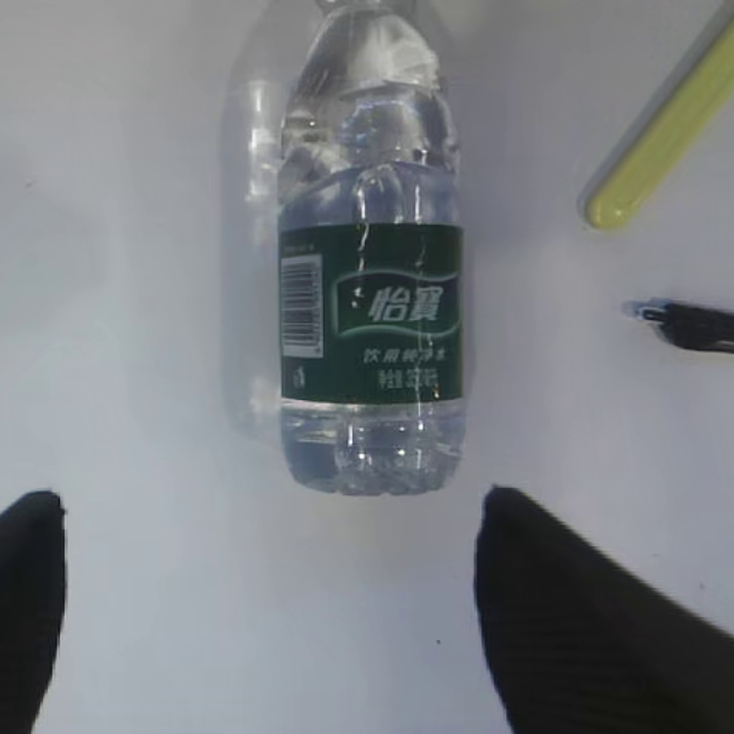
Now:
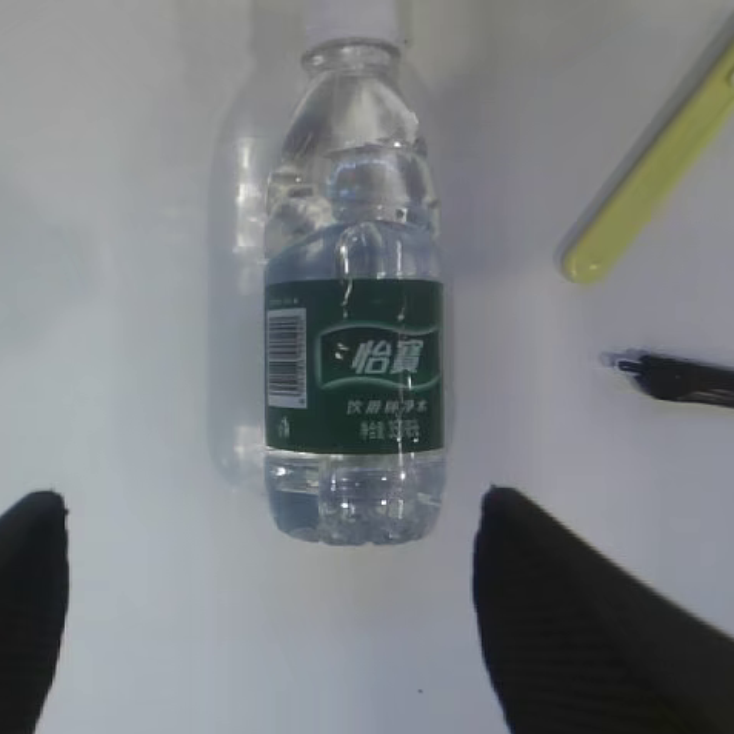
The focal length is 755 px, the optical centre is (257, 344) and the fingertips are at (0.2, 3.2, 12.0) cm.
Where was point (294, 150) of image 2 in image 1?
[307, 92]
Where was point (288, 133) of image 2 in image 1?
[301, 74]
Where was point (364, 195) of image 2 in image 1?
[381, 137]
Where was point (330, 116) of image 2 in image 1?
[344, 55]
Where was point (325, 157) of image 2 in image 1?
[340, 99]
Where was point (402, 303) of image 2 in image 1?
[421, 249]
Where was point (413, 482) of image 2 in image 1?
[431, 432]
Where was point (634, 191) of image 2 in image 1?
[663, 133]
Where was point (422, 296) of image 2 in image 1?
[441, 241]
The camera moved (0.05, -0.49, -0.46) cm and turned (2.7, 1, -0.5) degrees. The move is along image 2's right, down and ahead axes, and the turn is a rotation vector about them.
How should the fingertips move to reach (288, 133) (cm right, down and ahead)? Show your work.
Match in image 1: (301, 74)
Lens distortion: small
Without the rotation = (301, 74) rotated by (-2.7, -1, 0.5) degrees = (289, 114)
Shift in y = 114 - 133 = -19 px
Pixels from centre = 114 - 344 = -230 px
Depth = (focal length * move down - pixels from centre * move ahead) / shift = (755 * (-0.49) - (-230) * (-0.46)) / (-19) = (-369.95 - 105.8) / (-19) = -475.75 / (-19) = 25.0 cm
Right of the camera = (x - centre x) * depth / focal length = (288 - 257) * 25.0 / 755 = 1.0 cm
Down from the camera = (y - centre y) * depth / focal length = (133 - 344) * 25.0 / 755 = -7.0 cm
From the fingertips = (right, down, depth) - fingertips = (1.0, -7.0, 25.0) - (0.2, 3.2, 12.0) = (0.8, -10.2, 13.0) cm
Between the fingers? no
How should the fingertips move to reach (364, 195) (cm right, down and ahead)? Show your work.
Match in image 1: (381, 137)
Lens distortion: small
Without the rotation = (381, 137) rotated by (-2.7, -1, 0.5) degrees = (368, 176)
Shift in y = 176 - 195 = -19 px
Pixels from centre = 176 - 344 = -168 px
Depth = (focal length * move down - pixels from centre * move ahead) / shift = (755 * (-0.49) - (-168) * (-0.46)) / (-19) = (-369.95 - 77.28) / (-19) = -447.23 / (-19) = 23.5 cm
Right of the camera = (x - centre x) * depth / focal length = (364 - 257) * 23.5 / 755 = 3.3 cm
Down from the camera = (y - centre y) * depth / focal length = (195 - 344) * 23.5 / 755 = -4.6 cm
From the fingertips = (right, down, depth) - fingertips = (3.3, -4.6, 23.5) - (0.2, 3.2, 12.0) = (3.1, -7.8, 11.5) cm
Between the fingers? no
